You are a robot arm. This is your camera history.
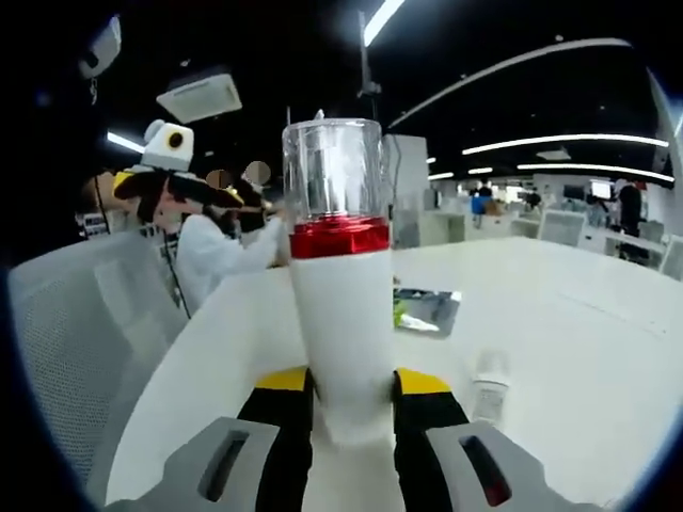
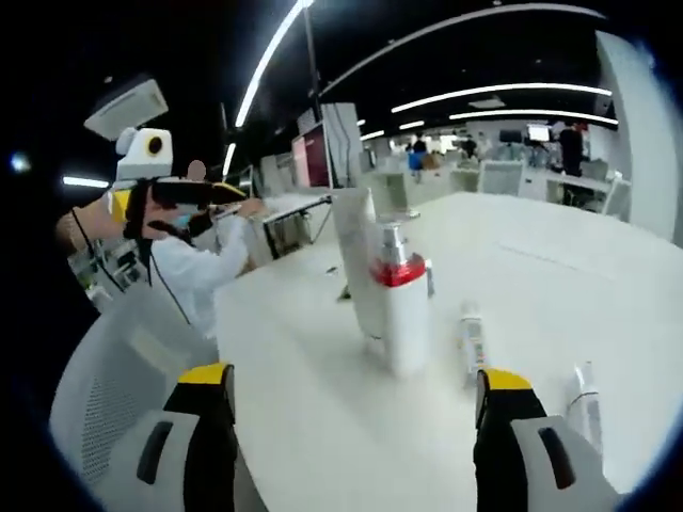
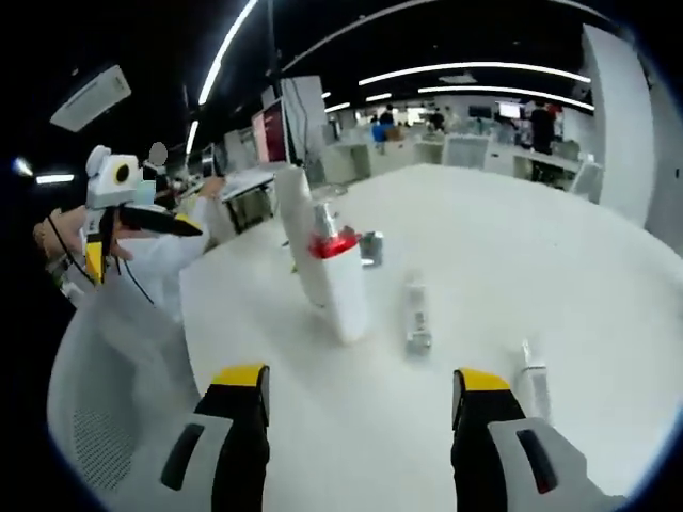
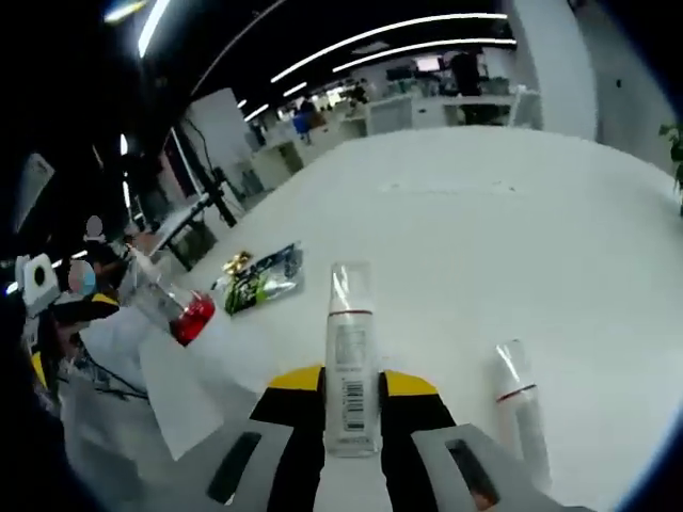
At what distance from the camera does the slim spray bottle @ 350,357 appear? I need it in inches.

4.2 inches.

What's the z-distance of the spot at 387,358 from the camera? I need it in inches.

7.3 inches.

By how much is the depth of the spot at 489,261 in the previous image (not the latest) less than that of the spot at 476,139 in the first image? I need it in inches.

153.2 inches.

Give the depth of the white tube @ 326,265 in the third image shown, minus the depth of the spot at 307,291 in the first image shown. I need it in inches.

3.9 inches.

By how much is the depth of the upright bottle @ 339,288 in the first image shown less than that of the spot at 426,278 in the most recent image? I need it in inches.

6.4 inches.

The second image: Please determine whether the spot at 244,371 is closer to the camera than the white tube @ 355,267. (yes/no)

No.

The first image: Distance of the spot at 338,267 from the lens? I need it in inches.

2.9 inches.

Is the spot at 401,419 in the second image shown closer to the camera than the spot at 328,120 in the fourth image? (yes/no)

Yes.

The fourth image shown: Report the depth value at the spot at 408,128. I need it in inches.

62.7 inches.

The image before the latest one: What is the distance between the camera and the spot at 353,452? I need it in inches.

5.6 inches.

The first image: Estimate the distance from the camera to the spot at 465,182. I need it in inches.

189.9 inches.

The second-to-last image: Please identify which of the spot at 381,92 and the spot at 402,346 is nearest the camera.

The spot at 402,346.

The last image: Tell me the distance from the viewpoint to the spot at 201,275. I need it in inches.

18.1 inches.

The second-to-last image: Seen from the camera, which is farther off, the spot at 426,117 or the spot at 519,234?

The spot at 426,117.

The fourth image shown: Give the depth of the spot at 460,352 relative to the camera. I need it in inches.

6.5 inches.

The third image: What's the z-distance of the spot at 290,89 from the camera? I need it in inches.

124.8 inches.

